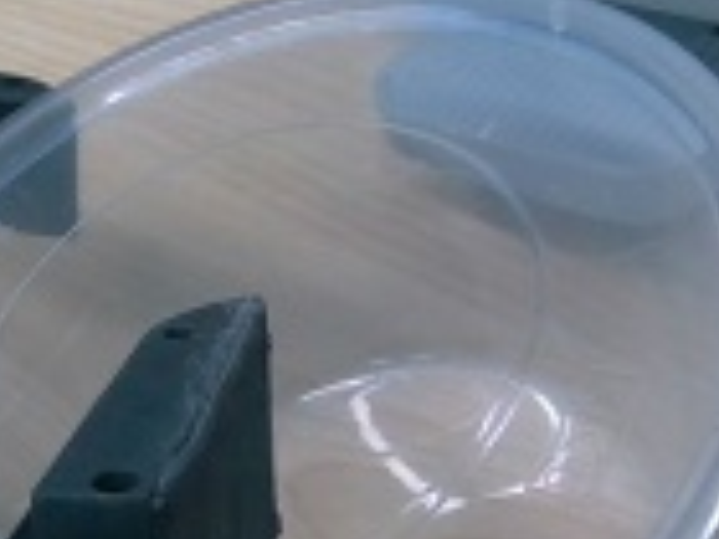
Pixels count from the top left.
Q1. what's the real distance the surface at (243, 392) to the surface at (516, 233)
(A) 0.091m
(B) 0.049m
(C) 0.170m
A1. (A) 0.091m

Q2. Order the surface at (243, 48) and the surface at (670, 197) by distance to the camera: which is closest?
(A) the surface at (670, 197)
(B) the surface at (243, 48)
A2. (A) the surface at (670, 197)

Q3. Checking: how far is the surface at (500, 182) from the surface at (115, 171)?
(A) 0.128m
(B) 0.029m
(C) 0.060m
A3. (C) 0.060m

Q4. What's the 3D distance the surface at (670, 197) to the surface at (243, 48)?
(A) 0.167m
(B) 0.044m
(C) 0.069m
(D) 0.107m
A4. (C) 0.069m

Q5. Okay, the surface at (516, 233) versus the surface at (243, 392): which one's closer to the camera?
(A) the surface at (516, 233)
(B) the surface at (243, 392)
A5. (B) the surface at (243, 392)

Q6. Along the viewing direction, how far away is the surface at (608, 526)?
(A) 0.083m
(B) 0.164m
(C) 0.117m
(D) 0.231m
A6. (B) 0.164m

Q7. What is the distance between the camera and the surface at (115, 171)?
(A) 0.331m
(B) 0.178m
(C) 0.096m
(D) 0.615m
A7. (B) 0.178m

